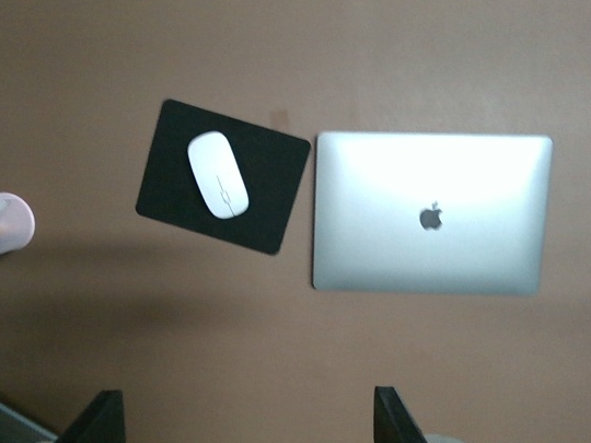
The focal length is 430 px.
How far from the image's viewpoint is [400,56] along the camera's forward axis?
0.555m

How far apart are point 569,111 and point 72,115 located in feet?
2.137

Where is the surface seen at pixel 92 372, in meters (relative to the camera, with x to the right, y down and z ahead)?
(-0.296, 0.220, 0.594)

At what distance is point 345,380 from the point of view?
23.44 inches

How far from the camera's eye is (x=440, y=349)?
59.1 centimetres

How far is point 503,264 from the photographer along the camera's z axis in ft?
1.885

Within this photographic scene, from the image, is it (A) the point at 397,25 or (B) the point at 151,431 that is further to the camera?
(B) the point at 151,431

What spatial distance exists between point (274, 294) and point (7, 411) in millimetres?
411

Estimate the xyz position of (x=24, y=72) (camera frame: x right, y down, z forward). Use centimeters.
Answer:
(-36.2, -19.9, 55.5)

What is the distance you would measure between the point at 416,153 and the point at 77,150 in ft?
1.486

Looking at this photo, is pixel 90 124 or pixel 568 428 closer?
pixel 90 124

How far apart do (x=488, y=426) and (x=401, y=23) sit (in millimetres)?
564

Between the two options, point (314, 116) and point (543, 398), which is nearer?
point (314, 116)

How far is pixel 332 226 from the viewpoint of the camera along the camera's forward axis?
0.568 metres

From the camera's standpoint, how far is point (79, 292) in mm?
583

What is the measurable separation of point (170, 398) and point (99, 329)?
143 mm

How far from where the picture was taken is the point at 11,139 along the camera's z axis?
56.3 cm

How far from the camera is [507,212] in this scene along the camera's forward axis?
568 mm

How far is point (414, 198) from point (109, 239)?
417 mm

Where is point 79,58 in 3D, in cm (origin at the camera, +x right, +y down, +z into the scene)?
(-28.6, -21.6, 55.4)

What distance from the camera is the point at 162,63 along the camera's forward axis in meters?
0.555
